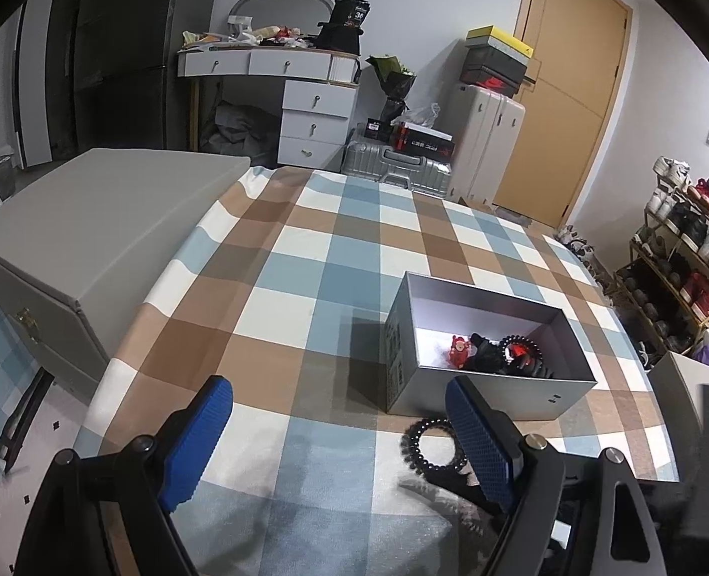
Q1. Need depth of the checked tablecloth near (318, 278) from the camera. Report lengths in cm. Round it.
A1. 32 cm

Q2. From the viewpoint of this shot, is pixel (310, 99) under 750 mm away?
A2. no

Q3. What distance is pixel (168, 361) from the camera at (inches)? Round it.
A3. 8 in

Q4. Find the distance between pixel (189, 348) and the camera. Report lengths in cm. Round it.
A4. 22 cm

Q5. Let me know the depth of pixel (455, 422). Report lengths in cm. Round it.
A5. 10 cm

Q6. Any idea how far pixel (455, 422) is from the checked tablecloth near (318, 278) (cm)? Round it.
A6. 24 cm

